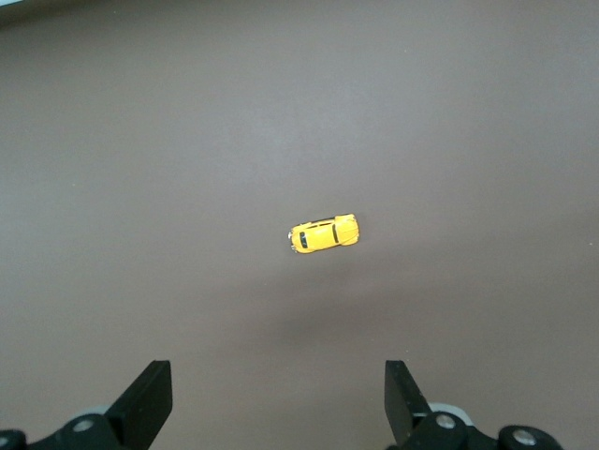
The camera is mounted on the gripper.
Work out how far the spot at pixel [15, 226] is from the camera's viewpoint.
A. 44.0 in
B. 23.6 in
B. 23.6 in
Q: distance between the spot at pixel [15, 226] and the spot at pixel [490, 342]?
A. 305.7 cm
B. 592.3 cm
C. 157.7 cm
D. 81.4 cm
D. 81.4 cm
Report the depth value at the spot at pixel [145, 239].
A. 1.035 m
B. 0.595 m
B. 0.595 m
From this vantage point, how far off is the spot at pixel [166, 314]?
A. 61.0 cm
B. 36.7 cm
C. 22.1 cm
A. 61.0 cm
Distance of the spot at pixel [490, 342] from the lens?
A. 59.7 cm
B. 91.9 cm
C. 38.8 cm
A. 59.7 cm
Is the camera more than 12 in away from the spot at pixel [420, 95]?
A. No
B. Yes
B. Yes
